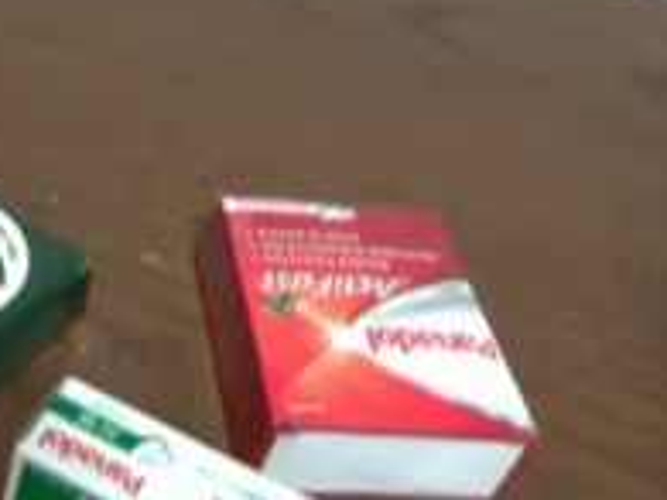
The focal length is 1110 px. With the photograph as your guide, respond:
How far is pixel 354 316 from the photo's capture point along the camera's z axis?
304 millimetres

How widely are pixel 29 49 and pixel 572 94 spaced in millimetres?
236

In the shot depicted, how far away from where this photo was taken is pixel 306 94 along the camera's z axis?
44.0 centimetres

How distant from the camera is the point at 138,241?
1.132 feet

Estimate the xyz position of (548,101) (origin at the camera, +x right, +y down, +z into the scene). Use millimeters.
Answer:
(89, -64, 490)

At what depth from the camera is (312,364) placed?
0.29 metres

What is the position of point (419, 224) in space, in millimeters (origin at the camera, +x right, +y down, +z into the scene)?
(24, -8, 343)

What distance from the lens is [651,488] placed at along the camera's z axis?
33.3 centimetres

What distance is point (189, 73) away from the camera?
0.43 meters

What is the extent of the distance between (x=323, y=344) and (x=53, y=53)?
185 millimetres

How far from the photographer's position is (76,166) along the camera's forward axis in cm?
36.4

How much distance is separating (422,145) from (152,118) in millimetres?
106

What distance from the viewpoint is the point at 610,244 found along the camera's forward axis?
1.382 ft

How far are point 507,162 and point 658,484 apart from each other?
0.15 meters

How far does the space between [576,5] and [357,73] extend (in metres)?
0.17

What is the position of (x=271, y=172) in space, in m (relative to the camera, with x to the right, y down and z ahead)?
(-0.023, -0.027, 0.393)

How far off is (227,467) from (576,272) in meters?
0.21

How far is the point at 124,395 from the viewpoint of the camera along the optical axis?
29.7cm

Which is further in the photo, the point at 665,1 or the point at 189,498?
the point at 665,1
